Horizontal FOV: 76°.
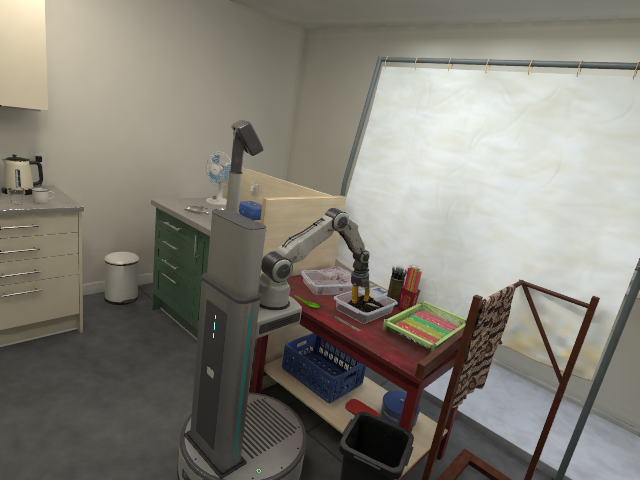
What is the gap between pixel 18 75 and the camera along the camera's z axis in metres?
2.37

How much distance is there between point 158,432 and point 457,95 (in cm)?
236.2

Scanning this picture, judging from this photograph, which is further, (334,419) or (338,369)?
(338,369)

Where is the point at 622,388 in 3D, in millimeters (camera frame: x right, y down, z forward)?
(1946, 956, 2630)

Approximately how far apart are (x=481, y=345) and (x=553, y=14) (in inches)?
85.92

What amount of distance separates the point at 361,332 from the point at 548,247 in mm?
960

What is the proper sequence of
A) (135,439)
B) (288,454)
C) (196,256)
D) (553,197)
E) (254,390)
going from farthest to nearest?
(196,256) > (254,390) > (135,439) > (553,197) > (288,454)

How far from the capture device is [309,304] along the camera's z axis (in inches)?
81.77

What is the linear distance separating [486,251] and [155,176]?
270.9cm

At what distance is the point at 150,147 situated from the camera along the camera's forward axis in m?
3.38

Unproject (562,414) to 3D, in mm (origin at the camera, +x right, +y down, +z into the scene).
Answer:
(1593, 1146, 2685)

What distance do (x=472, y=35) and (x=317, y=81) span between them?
1.58 metres

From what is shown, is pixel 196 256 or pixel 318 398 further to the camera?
pixel 196 256

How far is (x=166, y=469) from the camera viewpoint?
6.249 feet

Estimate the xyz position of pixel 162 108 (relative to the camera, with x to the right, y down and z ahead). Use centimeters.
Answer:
(-129.1, -107.8, 335.0)

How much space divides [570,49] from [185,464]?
3.20m

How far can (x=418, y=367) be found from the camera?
159.5 centimetres

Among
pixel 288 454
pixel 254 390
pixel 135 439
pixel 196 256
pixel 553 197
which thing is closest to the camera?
pixel 288 454

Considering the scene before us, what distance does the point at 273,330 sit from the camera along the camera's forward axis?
1.64 meters

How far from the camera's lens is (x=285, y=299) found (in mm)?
1691

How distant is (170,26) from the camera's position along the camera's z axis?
3202mm

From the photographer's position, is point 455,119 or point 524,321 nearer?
point 524,321

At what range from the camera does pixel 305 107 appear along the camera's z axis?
4264mm
